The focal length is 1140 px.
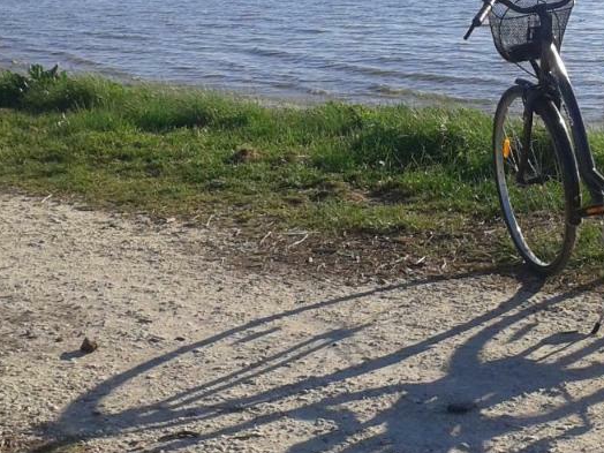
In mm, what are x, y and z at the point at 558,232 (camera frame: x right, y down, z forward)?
(1396, 32, 6088)

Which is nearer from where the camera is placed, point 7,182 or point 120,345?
point 120,345

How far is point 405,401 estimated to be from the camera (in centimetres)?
425

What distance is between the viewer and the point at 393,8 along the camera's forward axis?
4192cm

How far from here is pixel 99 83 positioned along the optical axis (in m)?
13.1

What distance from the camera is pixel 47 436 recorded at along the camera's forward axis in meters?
4.19

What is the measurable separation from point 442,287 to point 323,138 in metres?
4.09

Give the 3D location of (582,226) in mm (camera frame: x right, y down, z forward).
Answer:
(1552, 0, 6171)

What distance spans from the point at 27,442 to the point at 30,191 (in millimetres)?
4294

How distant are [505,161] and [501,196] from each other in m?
0.23

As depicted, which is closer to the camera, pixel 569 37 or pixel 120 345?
pixel 120 345

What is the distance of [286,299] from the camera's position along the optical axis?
18.2 feet

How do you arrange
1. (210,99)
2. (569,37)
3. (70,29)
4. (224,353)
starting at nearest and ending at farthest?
1. (224,353)
2. (210,99)
3. (569,37)
4. (70,29)

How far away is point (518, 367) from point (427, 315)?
2.52ft

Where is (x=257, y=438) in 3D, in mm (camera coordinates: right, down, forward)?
(-153, 746, 4032)

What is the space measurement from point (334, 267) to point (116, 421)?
1984 millimetres

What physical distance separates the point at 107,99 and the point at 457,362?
8.38m

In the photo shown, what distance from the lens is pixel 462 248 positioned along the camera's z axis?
242 inches

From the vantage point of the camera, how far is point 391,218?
6722 mm

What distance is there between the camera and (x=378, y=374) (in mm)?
4545

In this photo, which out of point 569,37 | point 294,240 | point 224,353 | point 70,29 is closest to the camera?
point 224,353

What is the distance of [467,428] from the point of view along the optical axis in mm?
3974

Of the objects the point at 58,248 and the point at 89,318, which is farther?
the point at 58,248
